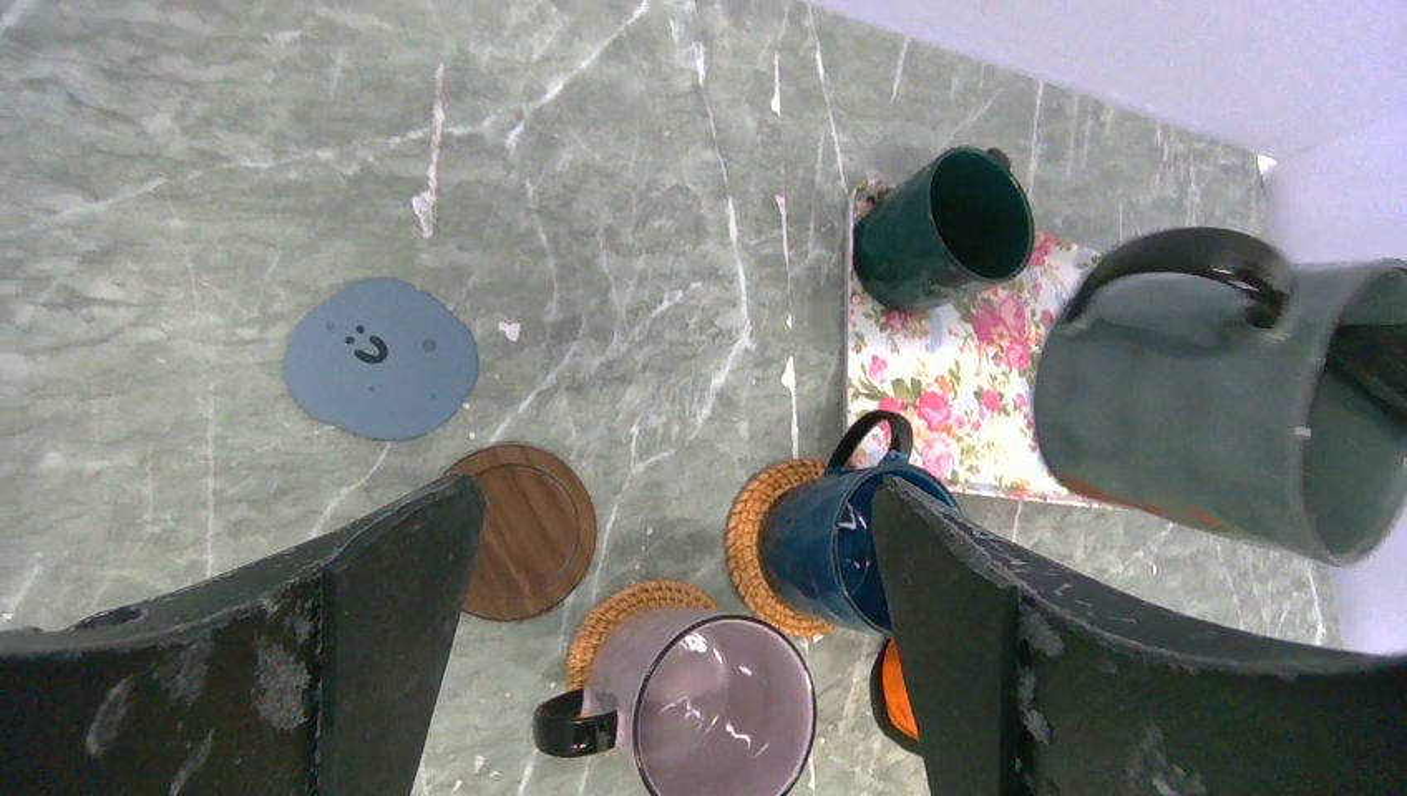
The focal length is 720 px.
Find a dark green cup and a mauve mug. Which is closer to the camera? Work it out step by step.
Dark green cup: pixel (969, 211), depth ~ 48.2 cm
Mauve mug: pixel (696, 697), depth ~ 39.6 cm
Compare the depths: 39.6 < 48.2
Closer: mauve mug
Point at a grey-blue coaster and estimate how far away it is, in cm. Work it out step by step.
Pixel: (384, 352)
Opposite edges: (303, 319), (461, 403)
Apparent size = sqrt((461 - 303)**2 + (403 - 319)**2) = 179 px
Actual size ~ 8.6 cm
Depth = focal length * actual size / apparent size = 720 * 8.6 / 179 = 34.6 cm
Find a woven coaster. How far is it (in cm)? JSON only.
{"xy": [788, 473], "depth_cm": 44.8}
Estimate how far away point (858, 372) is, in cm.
48.6
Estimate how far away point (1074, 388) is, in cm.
24.0
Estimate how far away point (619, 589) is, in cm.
39.6
